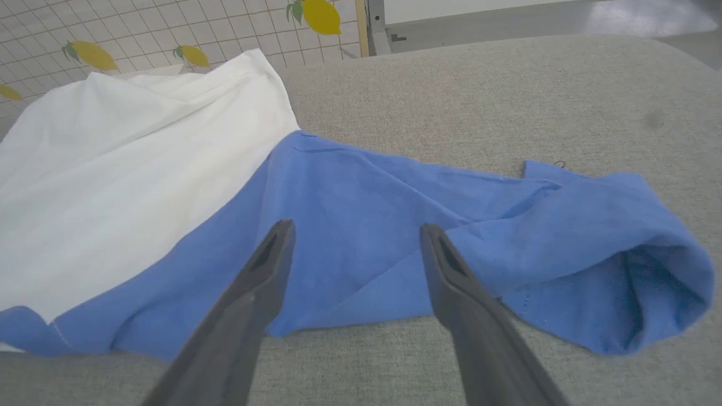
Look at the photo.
Prompt: Depth check: is the point at [153, 314] in front of the lemon-patterned tiled wall at [127, 29] from the camera's point of view? Yes or no?
Response: Yes.

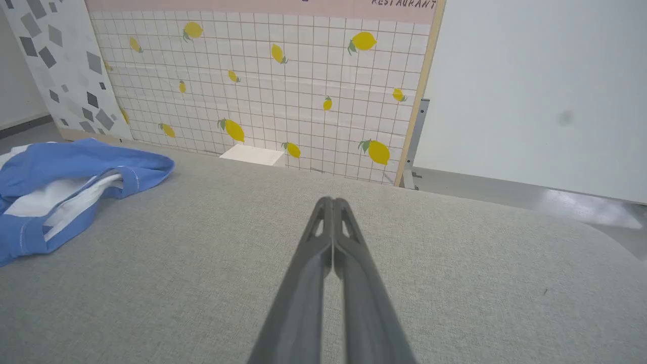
Prompt: Depth check: is the lemon-print panel at [278, 76] in front of the point at [150, 345] from the camera's point of view? Yes or no?
Response: No.

